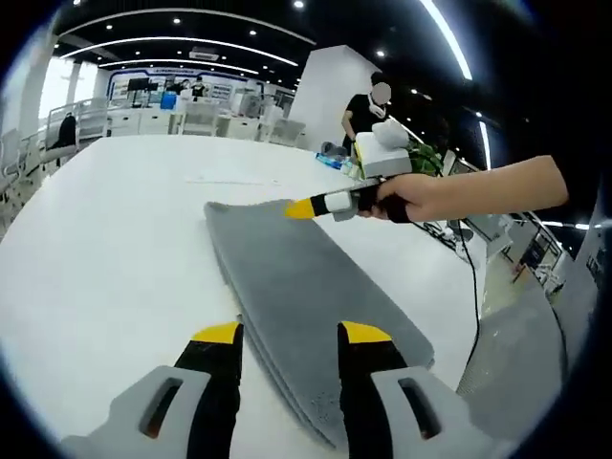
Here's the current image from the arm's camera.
estimated depth of the surface at (297, 178) = 64 centimeters
the surface at (247, 375) depth from viewpoint = 14 centimeters
measured depth of the surface at (168, 312) = 16 centimeters
the surface at (269, 280) distance from viewpoint = 23 centimeters
camera-to-surface at (460, 280) distance = 41 centimeters
estimated depth of the surface at (370, 175) = 24 centimeters
